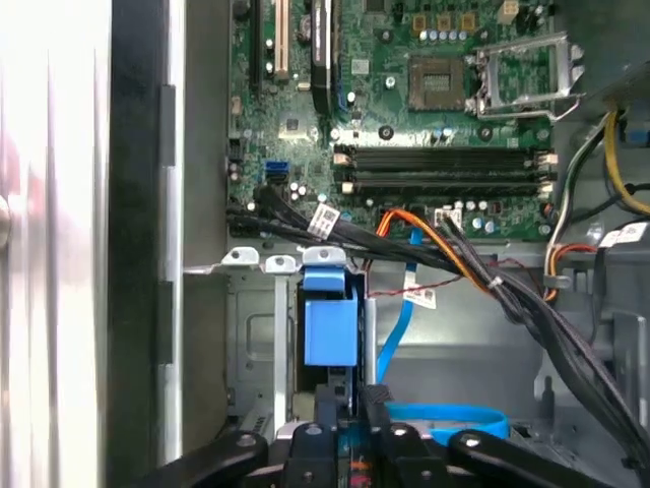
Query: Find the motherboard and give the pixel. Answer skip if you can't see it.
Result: (437,102)
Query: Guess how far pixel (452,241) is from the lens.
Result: approximately 257 mm
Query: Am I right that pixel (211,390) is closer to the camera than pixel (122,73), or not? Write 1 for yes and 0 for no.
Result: 0
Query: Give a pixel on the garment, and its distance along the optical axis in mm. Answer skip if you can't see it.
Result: skip
